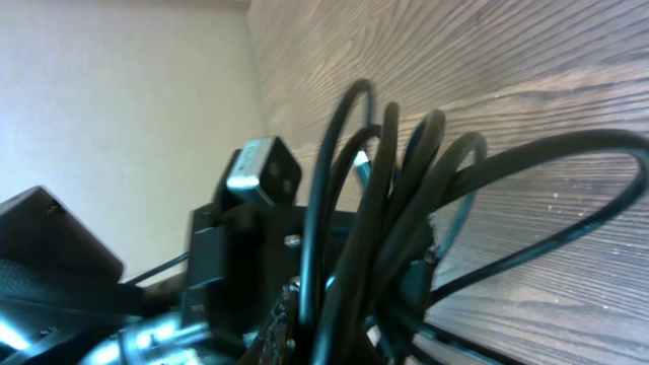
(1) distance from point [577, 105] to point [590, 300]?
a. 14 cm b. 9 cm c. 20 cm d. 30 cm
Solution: a. 14 cm
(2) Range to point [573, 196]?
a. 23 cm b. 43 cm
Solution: a. 23 cm
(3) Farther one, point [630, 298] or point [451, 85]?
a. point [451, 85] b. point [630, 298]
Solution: a. point [451, 85]
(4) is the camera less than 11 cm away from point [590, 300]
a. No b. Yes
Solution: a. No
